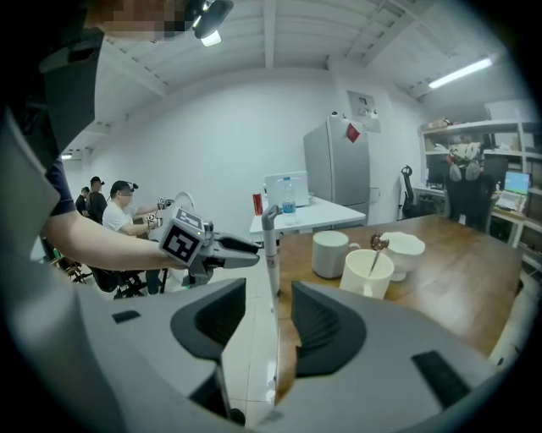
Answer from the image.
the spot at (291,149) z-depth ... 1553 millimeters
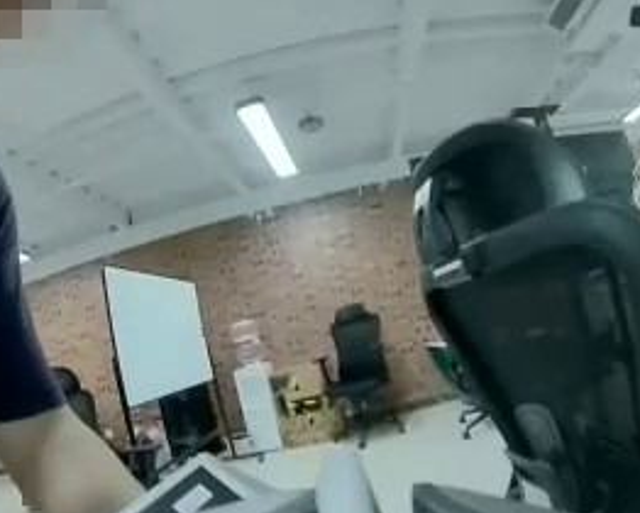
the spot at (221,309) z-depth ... 3914 millimeters
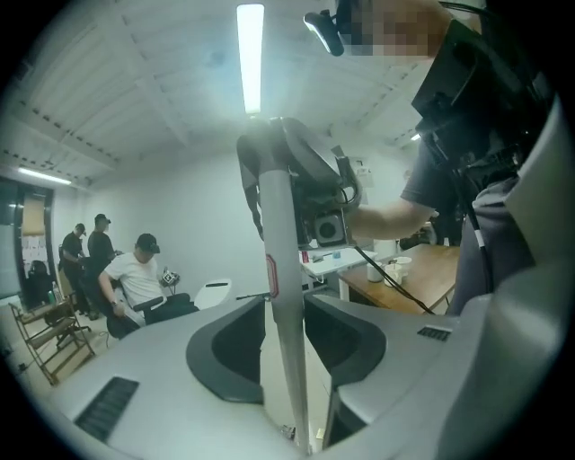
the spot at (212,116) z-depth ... 1595 millimeters
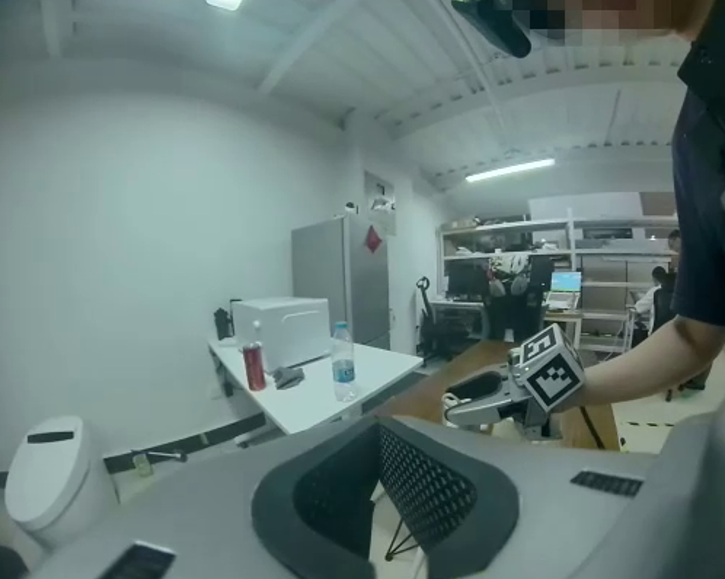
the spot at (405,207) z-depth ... 2551 millimeters
